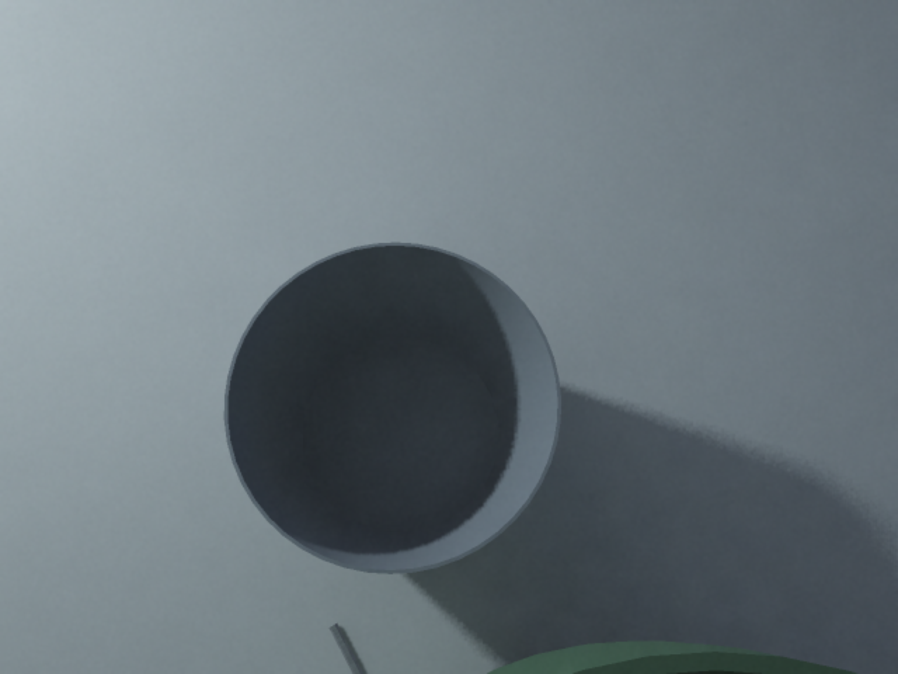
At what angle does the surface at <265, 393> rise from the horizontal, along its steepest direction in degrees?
78 degrees

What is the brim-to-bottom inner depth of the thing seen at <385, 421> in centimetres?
6.7 centimeters

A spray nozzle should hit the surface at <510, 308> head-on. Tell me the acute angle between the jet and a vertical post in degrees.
80 degrees

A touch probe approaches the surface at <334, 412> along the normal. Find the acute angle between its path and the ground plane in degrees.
90 degrees

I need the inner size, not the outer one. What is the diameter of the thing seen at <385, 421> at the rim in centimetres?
10.9 centimeters

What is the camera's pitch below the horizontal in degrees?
74 degrees

